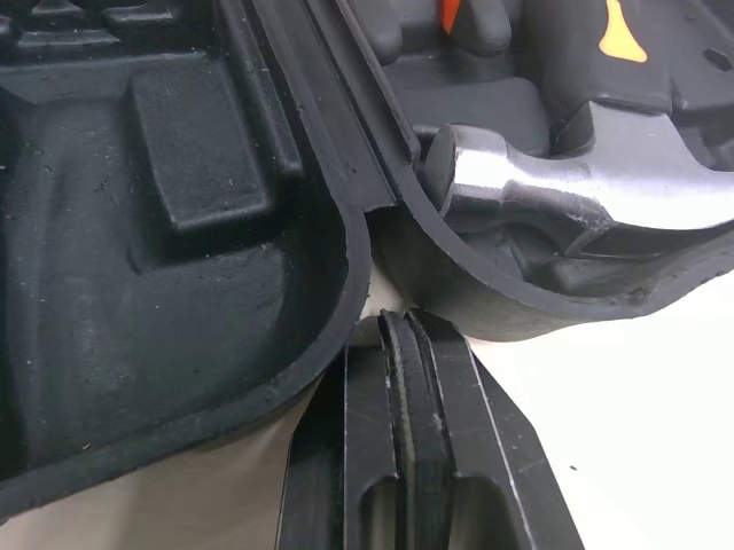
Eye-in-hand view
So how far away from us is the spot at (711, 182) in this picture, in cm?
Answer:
10.4 centimetres
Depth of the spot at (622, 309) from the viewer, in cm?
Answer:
7.9 centimetres
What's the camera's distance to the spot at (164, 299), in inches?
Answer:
3.7 inches
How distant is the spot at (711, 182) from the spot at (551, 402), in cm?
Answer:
6.4 centimetres
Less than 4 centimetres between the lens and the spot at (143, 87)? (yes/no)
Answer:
no
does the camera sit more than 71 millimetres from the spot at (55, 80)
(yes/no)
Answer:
yes
